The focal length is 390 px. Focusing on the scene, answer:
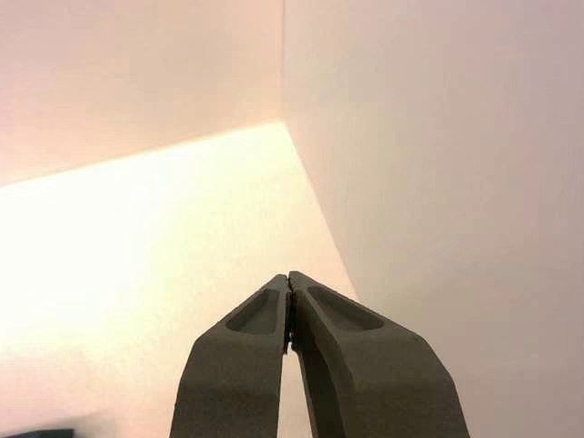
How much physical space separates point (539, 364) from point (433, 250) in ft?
0.339

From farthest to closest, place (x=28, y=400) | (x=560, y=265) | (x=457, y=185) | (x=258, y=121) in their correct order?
1. (x=258, y=121)
2. (x=28, y=400)
3. (x=457, y=185)
4. (x=560, y=265)

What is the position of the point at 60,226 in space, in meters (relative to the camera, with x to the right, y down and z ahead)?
(-0.317, 0.011, 0.506)

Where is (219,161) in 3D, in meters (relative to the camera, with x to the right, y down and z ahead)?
(-0.109, -0.085, 0.572)

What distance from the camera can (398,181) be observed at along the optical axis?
1.120ft

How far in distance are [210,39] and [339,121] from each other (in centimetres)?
18.9

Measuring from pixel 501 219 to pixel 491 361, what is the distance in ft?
0.383

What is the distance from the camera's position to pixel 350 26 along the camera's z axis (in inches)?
13.42

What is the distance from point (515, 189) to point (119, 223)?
0.461 m

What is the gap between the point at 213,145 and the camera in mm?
585

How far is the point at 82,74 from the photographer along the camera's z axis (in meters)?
0.430

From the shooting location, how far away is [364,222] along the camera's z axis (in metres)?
0.425

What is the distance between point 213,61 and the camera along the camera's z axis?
18.96 inches

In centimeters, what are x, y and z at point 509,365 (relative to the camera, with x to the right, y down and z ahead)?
(14.9, 10.1, 27.7)

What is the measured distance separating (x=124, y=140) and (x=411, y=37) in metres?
0.415

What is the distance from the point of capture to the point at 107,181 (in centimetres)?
54.4

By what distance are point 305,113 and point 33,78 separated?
321mm

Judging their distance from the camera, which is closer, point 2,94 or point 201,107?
point 2,94

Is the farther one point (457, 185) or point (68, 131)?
point (68, 131)

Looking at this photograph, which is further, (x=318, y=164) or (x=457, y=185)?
(x=318, y=164)

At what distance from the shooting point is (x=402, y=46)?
28.2cm

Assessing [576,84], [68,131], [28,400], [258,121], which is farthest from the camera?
[258,121]

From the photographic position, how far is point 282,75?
539 mm
